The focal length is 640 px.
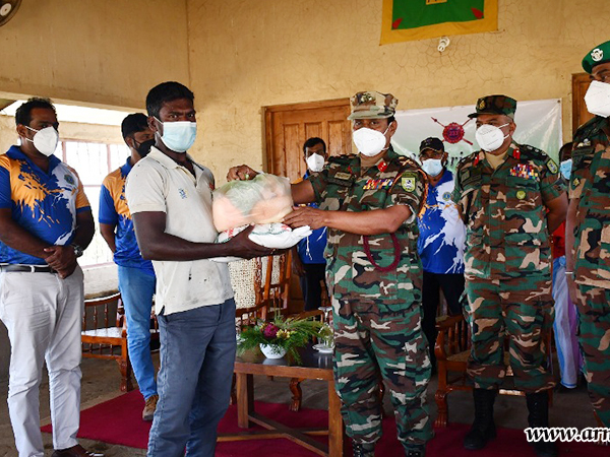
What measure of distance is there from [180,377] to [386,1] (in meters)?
4.77

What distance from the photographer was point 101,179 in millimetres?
8181

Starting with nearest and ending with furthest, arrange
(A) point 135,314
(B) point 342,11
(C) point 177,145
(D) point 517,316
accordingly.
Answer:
1. (C) point 177,145
2. (D) point 517,316
3. (A) point 135,314
4. (B) point 342,11

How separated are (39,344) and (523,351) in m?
2.40

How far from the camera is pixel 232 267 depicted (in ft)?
16.6

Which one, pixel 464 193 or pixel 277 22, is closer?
pixel 464 193

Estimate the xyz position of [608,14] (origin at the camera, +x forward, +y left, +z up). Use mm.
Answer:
(5129, -2457, 1733)

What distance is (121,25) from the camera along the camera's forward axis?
6.47m

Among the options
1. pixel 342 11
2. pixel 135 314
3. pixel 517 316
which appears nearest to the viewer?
pixel 517 316

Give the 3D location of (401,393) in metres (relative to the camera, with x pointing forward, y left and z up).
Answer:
(2.80, -0.42, -0.73)

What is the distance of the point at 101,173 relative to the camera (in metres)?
8.33

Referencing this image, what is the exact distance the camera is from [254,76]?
6906 mm

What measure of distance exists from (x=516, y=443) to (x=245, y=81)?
15.8 feet

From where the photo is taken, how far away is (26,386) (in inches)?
118

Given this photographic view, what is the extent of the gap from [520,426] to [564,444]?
14.4 inches

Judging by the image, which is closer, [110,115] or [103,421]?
[103,421]

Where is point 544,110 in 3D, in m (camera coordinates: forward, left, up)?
(5.39, -2.04, 1.01)

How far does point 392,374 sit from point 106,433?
2009mm

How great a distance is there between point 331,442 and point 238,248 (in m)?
1.39

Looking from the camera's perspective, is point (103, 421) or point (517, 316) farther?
point (103, 421)

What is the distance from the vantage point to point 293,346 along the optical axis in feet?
11.7

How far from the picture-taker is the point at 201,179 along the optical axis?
2600mm

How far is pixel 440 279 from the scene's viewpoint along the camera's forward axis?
4.62 meters
